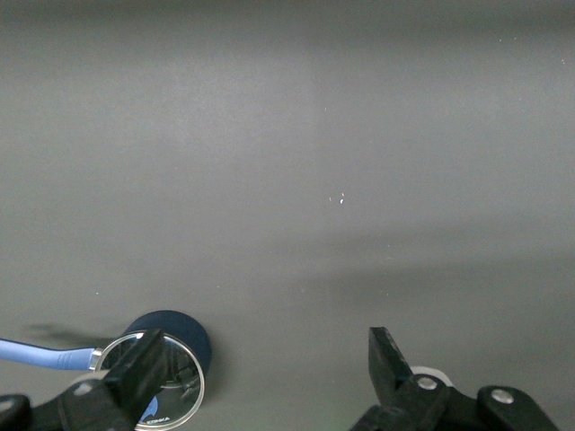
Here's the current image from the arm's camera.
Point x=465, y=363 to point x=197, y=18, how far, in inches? My estimate is 29 inches.
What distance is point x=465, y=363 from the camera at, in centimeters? It's roughly 63 centimeters from the lens.
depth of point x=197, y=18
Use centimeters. Its depth is about 52 centimeters.
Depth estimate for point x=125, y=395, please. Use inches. The camera is 5 inches from point x=125, y=395.
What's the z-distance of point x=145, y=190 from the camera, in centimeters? About 57 centimeters.
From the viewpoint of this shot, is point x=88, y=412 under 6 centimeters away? No
